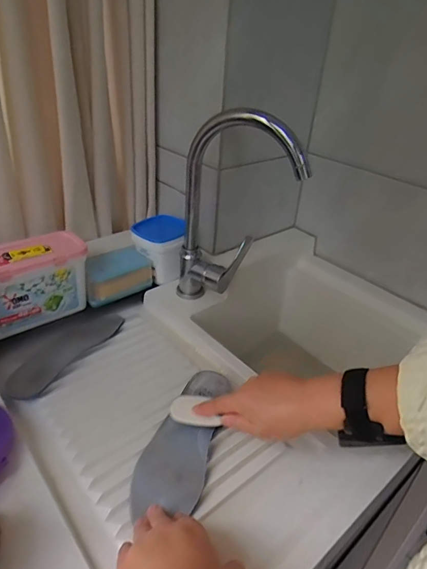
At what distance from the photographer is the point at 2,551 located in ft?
1.232

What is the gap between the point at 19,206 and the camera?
0.678 metres

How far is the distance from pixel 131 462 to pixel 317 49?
0.658 m

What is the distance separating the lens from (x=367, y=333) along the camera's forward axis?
782 mm

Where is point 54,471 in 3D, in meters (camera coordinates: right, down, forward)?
(-0.184, 0.216, 0.464)

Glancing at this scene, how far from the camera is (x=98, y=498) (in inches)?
17.05

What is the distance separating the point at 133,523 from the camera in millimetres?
403

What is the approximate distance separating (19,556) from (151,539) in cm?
14.5

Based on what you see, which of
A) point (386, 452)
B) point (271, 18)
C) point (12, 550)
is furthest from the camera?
point (271, 18)

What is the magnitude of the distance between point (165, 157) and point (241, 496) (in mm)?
622

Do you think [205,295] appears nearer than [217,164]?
No

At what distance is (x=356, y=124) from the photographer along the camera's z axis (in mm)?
743

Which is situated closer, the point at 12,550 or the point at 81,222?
the point at 12,550

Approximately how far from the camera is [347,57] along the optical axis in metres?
0.620

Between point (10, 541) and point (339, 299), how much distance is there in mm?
641

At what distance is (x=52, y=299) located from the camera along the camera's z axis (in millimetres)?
649

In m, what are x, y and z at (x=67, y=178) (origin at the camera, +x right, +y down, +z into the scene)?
(-0.260, -0.188, 0.715)

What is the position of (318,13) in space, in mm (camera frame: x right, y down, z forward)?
(150, -390, 578)

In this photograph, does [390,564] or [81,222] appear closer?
[81,222]

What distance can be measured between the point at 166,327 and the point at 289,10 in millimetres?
525

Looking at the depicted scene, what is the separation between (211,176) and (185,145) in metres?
0.079

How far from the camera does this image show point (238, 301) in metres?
0.905

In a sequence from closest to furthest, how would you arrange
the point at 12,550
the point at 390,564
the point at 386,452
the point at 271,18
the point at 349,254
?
the point at 12,550 < the point at 386,452 < the point at 271,18 < the point at 349,254 < the point at 390,564
